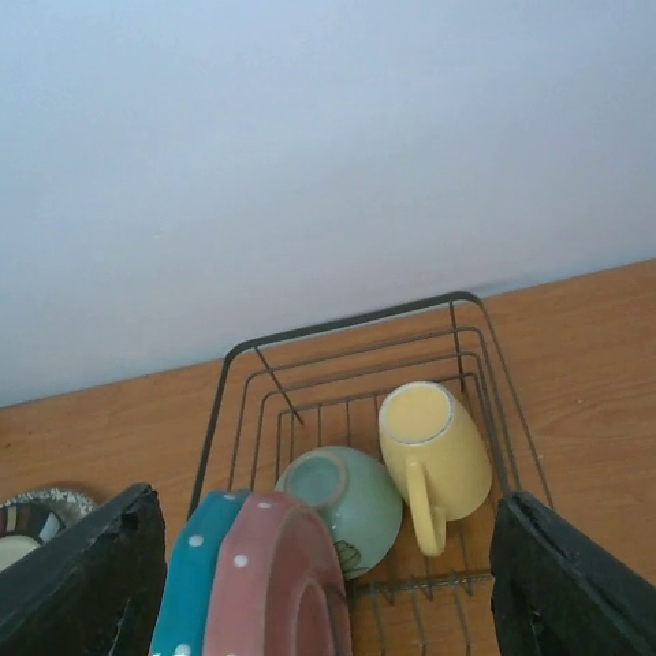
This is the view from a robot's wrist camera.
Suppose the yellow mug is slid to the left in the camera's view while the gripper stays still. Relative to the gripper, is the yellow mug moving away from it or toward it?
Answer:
toward it
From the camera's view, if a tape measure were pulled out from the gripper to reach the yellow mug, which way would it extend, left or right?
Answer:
right
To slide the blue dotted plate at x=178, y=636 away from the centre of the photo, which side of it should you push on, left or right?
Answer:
right
